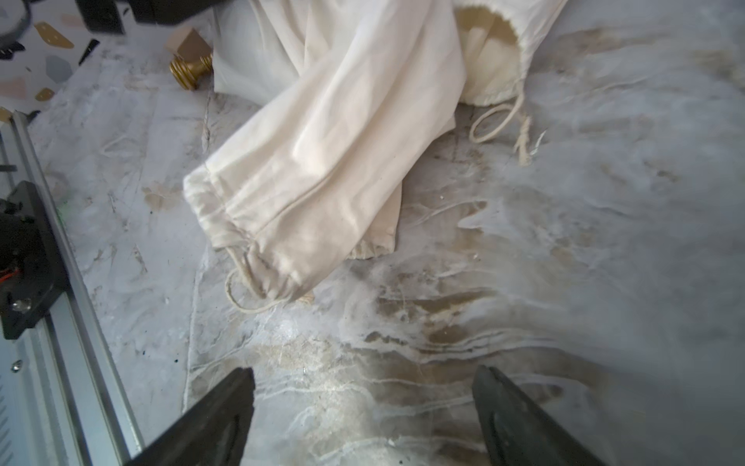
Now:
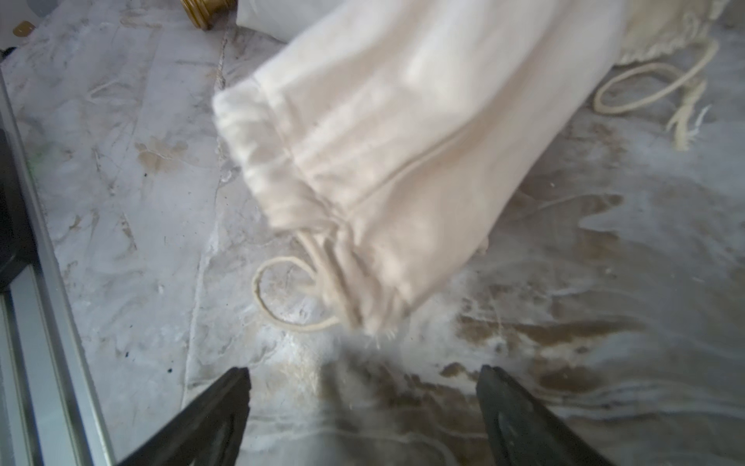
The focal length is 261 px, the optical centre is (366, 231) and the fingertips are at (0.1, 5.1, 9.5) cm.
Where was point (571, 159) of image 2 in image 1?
[454, 177]
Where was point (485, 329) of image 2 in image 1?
[394, 306]
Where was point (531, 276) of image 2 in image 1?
[425, 265]
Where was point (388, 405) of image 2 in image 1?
[329, 366]
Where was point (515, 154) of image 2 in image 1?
[376, 188]
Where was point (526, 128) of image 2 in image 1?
[382, 171]
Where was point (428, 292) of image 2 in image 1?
[315, 277]
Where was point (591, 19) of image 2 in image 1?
[415, 101]
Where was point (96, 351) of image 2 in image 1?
[120, 353]
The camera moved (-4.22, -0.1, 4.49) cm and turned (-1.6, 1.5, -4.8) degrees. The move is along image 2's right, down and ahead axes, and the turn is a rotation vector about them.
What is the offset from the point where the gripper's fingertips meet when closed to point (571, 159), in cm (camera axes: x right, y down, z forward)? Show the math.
Same point in image 1: (454, 177)
Lens distortion: small
With the camera's turn undone = (454, 177) rotated by (1.6, -1.5, 4.8) degrees = (451, 177)
Shift in x = 451 - 571 = -120 px
Pixels from centre = 451 - 366 = 85 px
Depth = (focal length · move right - pixels from centre · move ahead) / shift = (261 · (-4.22) - 85 · 4.49) / (-120) = (-1101.42 - 381.65) / (-120) = -1483.07 / (-120) = 12.4 cm
Right of the camera ≈ 9.8 cm
Down from the camera ≈ -3.2 cm
Offset = (right, down, depth) - fingertips = (9.8, -3.2, 12.4) - (0.1, 5.1, 9.5) = (9.7, -8.3, 2.9) cm
Between the fingers? no
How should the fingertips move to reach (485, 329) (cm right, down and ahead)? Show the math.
Same point in image 1: (394, 306)
Lens distortion: small
With the camera's turn undone = (394, 306) rotated by (1.6, -1.5, 4.8) degrees = (381, 300)
Shift in x = 381 - 485 = -104 px
Pixels from centre = 381 - 366 = 15 px
Depth = (focal length · move right - pixels from centre · move ahead) / shift = (261 · (-4.22) - 15 · 4.49) / (-104) = (-1101.42 - 67.35) / (-104) = -1168.77 / (-104) = 11.2 cm
Right of the camera ≈ 5.1 cm
Down from the camera ≈ 3.9 cm
Offset = (right, down, depth) - fingertips = (5.1, 3.9, 11.2) - (0.1, 5.1, 9.5) = (5.0, -1.2, 1.7) cm
Between the fingers? no
